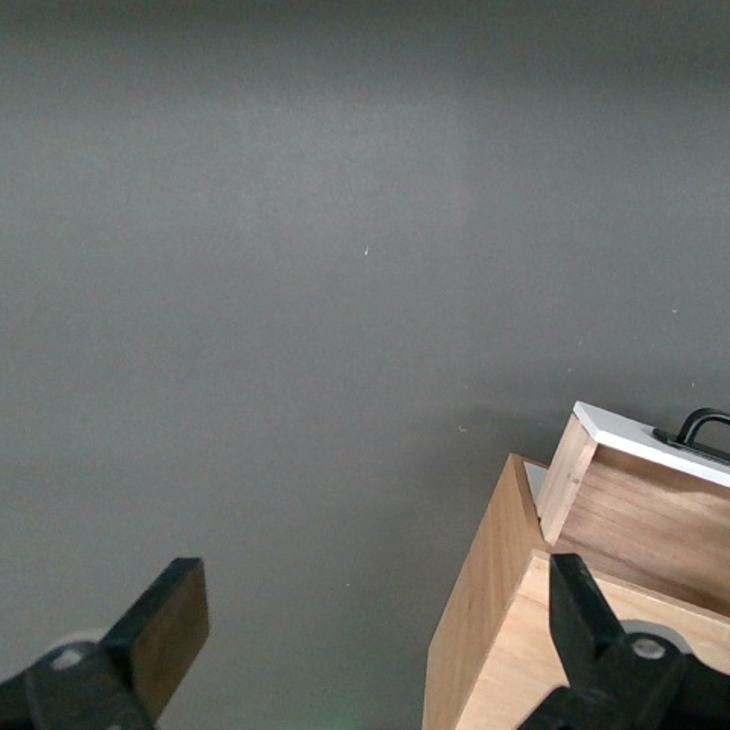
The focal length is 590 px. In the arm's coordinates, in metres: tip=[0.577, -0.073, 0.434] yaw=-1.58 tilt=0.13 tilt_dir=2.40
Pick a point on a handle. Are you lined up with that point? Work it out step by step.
Handle: at (697, 418)
Going straight down, the gripper lands at: (446, 350)
Offset right in the picture ≈ 0.193 m
Offset up in the picture ≈ -0.029 m
Picture right, in the arm's axes = (cos(yaw), sin(yaw)) = (cos(-1.58), sin(-1.58)) = (-0.009, -1.000)
Picture up, in the arm's axes = (-sin(yaw), cos(yaw)) = (1.000, -0.009)
Move = offset right · picture right + offset up · picture up = 0.193 · (-0.009, -1.000) + (-0.029) · (1.000, -0.009) = (-0.031, -0.193) m
New position = tip + move = (0.577, -0.073) + (-0.031, -0.193) = (0.546, -0.266) m
Length of the move = √((-0.031)² + (-0.193)²) = 0.195 m
Lined up (within 0.02 m)? 0.195 ≥ 0.02, so no
